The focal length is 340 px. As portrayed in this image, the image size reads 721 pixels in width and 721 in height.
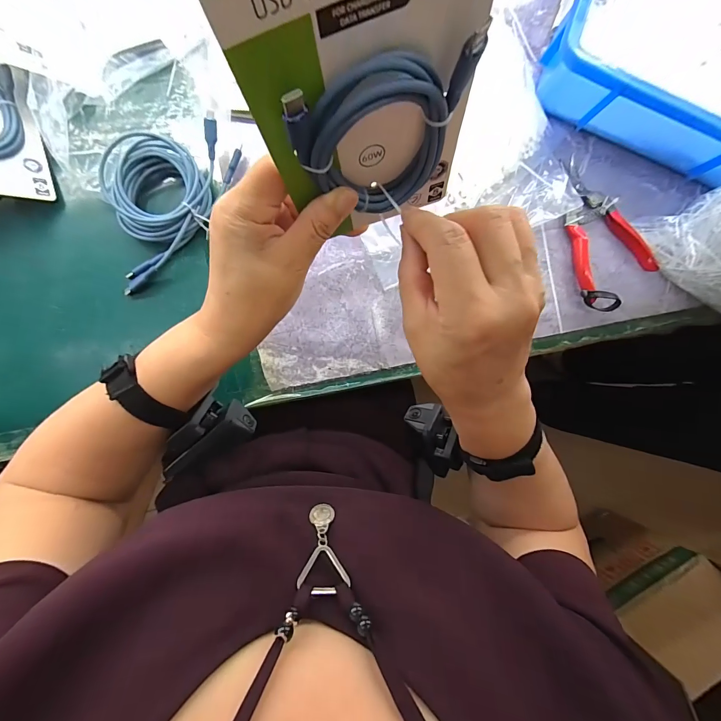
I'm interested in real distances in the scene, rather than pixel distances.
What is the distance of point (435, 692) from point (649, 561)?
1122 mm

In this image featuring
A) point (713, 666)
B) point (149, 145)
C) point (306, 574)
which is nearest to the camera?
point (306, 574)

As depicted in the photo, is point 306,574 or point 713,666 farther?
point 713,666

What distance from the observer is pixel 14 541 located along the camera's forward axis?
21.0 centimetres

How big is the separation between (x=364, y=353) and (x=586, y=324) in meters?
0.259

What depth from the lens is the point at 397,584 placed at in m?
0.202

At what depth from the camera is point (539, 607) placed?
190 millimetres

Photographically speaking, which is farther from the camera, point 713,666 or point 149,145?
point 713,666

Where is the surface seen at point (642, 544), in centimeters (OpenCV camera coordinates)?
(78.7, 51.4, 94.5)

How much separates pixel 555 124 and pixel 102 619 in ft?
1.823

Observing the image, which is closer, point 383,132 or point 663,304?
point 383,132

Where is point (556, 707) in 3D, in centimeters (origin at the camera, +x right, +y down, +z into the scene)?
(9.1, 16.2, 15.8)

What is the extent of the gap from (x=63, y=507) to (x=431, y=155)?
0.325 m

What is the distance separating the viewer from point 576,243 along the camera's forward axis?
37.7cm

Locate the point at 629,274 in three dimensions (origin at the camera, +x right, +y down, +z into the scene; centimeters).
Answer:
(31.0, -9.9, 39.2)

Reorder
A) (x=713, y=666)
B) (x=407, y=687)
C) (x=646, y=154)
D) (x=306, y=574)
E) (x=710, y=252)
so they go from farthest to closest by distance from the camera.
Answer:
(x=713, y=666), (x=646, y=154), (x=710, y=252), (x=306, y=574), (x=407, y=687)

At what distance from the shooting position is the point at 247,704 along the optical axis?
5.87 inches

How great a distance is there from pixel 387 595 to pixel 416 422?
0.125 metres

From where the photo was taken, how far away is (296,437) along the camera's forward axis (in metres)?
0.378

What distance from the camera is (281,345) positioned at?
35.1 centimetres

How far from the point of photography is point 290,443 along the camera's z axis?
14.79 inches

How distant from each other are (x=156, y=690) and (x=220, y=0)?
258 mm

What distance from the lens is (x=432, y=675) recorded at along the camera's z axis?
16.8 cm
